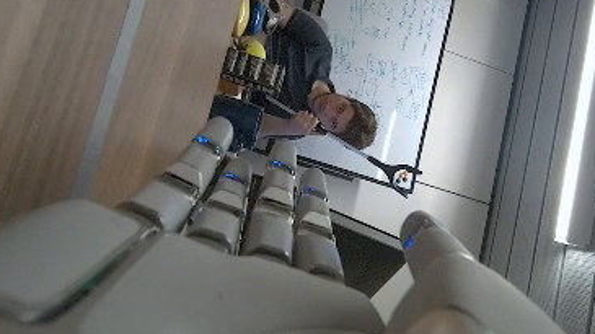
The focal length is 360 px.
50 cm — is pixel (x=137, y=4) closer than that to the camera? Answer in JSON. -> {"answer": true}
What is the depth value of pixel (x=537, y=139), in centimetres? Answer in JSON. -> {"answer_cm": 202.3}
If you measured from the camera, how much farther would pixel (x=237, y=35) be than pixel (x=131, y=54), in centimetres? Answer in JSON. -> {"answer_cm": 41.0}
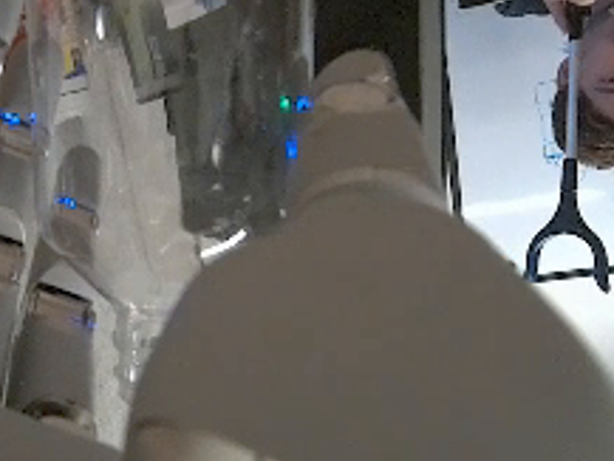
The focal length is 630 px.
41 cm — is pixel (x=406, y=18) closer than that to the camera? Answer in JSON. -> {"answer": false}
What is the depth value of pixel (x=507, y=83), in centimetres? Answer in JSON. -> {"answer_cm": 192.7}
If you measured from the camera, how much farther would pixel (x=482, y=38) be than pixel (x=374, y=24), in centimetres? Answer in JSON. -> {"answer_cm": 117.8}
